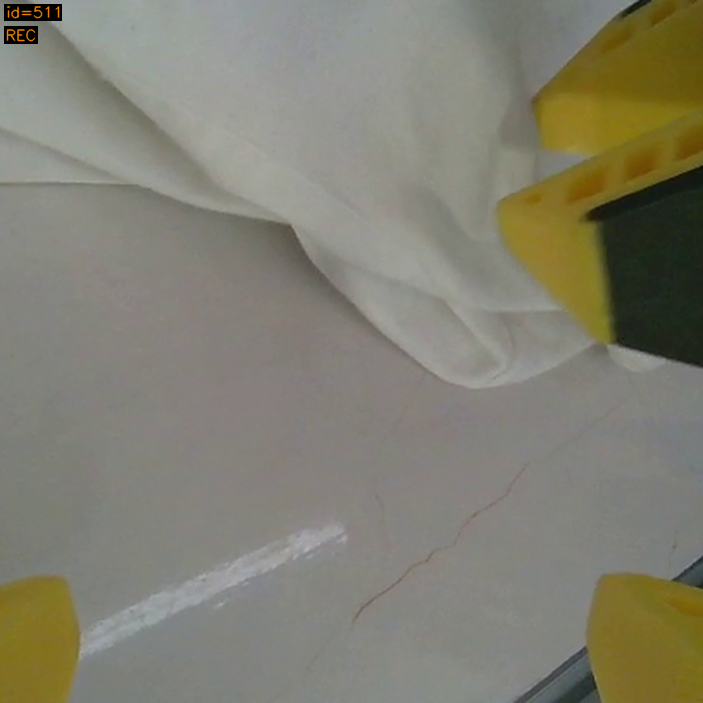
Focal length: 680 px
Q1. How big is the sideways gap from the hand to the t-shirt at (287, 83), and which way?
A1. left: 0.4 inches

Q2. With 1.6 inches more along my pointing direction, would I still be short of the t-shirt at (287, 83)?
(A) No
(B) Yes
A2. B

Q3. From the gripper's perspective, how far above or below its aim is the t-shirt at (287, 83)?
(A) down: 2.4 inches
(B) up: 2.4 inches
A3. B

